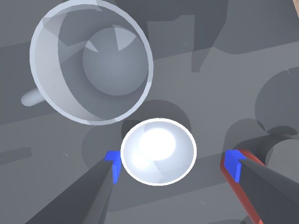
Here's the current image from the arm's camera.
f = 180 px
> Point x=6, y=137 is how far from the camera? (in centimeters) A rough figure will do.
approx. 22 cm
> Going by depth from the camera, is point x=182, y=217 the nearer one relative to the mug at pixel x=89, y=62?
no
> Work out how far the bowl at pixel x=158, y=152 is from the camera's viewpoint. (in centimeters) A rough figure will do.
approx. 22 cm
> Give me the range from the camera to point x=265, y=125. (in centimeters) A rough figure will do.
approx. 22 cm
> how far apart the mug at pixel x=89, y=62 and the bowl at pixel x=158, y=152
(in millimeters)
approx. 132 mm
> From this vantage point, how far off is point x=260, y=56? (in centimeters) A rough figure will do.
approx. 20 cm
